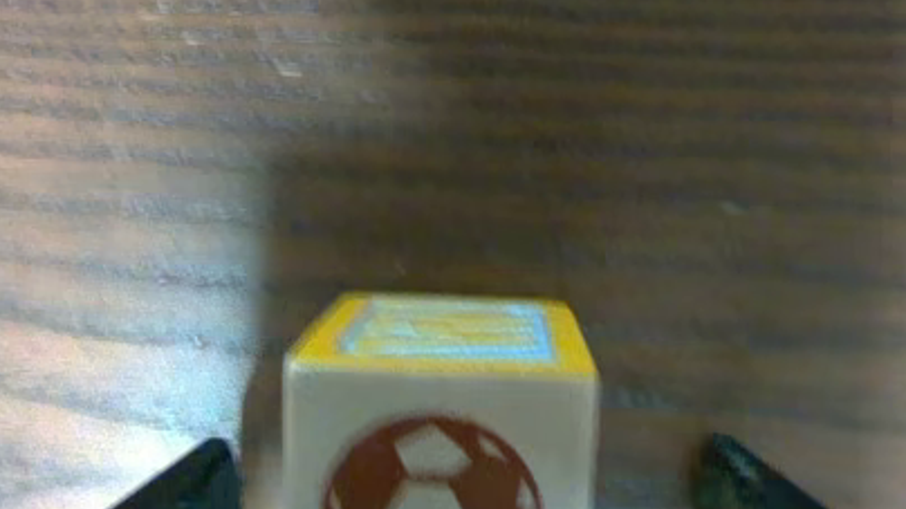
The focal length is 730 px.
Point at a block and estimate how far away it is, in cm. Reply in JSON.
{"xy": [440, 384], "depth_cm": 6.8}
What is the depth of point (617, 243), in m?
0.10
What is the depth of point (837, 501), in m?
0.10
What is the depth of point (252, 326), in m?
0.10
